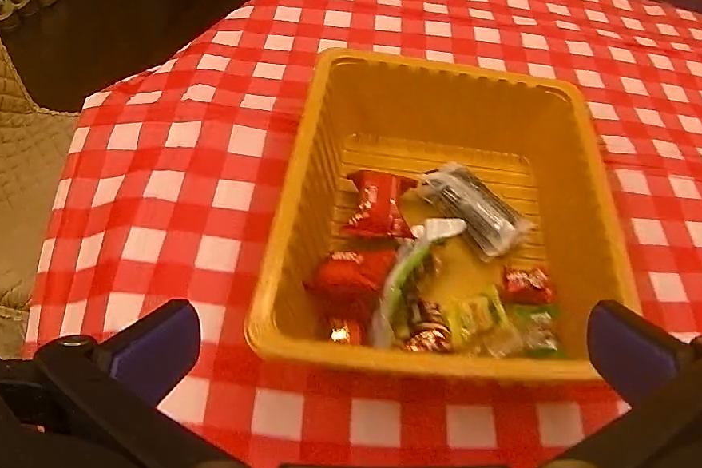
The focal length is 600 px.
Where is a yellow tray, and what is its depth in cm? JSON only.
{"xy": [394, 114], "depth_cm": 48.7}
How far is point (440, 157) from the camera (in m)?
0.488
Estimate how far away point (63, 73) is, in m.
1.727
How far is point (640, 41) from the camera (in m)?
0.707
